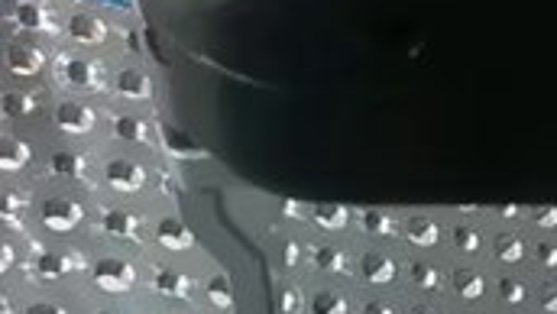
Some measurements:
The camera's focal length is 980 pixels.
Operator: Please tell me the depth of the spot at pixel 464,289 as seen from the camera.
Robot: 28.2cm
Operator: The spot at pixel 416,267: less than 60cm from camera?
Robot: yes
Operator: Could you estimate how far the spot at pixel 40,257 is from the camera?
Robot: 24.6cm
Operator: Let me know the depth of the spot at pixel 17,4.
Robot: 27.9cm
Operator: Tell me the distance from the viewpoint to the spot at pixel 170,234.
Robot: 26.2cm
